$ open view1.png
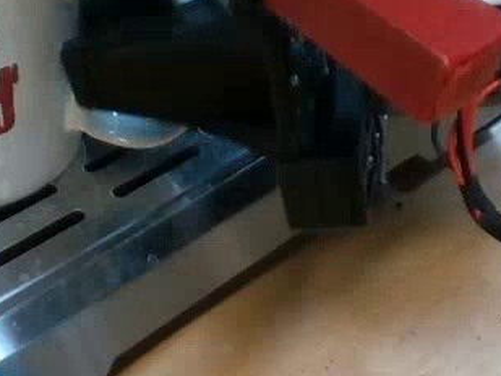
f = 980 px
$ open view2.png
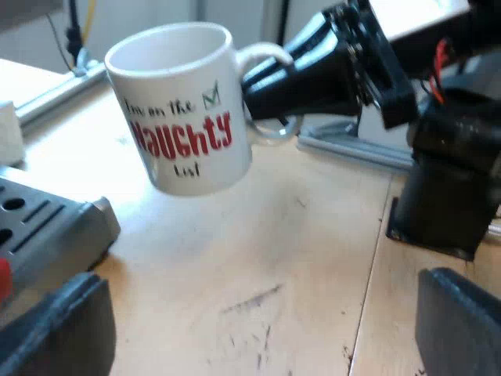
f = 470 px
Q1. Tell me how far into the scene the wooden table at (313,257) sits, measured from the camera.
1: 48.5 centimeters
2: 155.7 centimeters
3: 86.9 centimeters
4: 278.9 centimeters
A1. 1

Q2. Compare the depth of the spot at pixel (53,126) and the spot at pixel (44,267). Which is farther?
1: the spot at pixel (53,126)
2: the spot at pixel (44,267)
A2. 1

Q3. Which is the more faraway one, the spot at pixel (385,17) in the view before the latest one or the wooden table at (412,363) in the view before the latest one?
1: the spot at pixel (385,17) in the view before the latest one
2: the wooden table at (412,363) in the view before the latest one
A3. 2

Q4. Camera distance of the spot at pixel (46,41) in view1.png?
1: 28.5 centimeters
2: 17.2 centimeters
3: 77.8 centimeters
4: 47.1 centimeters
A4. 1

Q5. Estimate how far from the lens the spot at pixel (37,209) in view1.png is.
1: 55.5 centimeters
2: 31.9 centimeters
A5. 2

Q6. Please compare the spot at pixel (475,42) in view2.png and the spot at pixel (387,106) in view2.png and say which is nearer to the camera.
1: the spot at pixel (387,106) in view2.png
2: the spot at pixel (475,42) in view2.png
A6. 1

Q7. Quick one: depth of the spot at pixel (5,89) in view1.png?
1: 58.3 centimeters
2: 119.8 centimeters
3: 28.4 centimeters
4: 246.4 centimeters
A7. 3

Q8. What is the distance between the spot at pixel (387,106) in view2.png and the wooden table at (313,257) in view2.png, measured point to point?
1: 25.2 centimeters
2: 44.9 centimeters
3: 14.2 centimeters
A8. 1

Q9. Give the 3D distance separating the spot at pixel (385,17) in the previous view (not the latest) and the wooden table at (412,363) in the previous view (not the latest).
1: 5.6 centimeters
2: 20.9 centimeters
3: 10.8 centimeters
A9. 2

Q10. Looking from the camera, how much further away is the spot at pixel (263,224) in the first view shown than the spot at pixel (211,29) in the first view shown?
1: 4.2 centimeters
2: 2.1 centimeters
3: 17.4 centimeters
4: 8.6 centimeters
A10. 4

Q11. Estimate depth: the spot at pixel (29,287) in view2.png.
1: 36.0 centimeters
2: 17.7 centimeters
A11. 1

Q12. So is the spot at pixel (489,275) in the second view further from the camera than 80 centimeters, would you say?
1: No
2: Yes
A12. 1

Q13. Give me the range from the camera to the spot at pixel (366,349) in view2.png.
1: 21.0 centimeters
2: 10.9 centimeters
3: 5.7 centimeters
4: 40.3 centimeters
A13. 4

